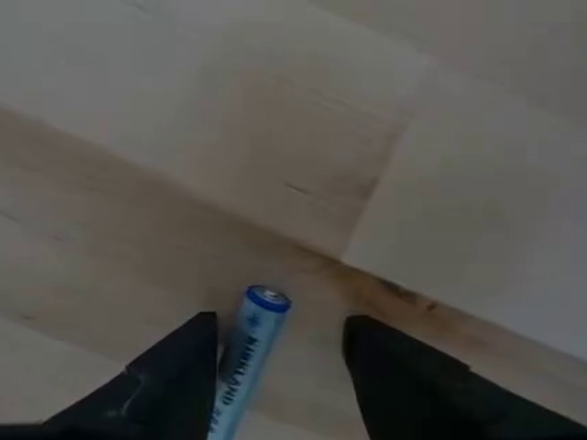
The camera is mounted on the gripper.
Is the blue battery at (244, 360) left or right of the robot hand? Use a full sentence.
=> For alignment with the blue battery at (244, 360), the direction of travel is left.
